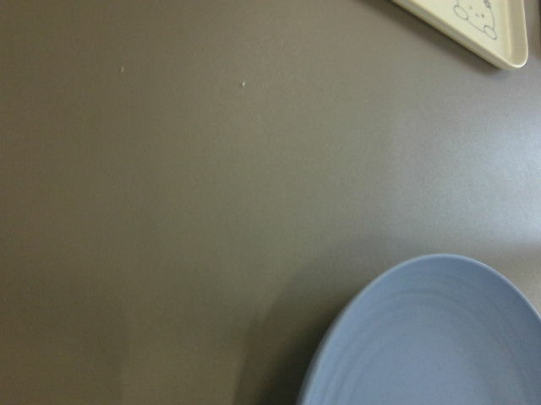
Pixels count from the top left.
the surface at <140, 150> camera distance	8in.
the surface at <158, 29> observed depth	8in.
camera-to-surface at <125, 249> distance	7in.
the surface at <92, 40> depth estimate	8in.
closer one (the surface at <418, 215>, the surface at <232, 271>)	The surface at <232, 271>.
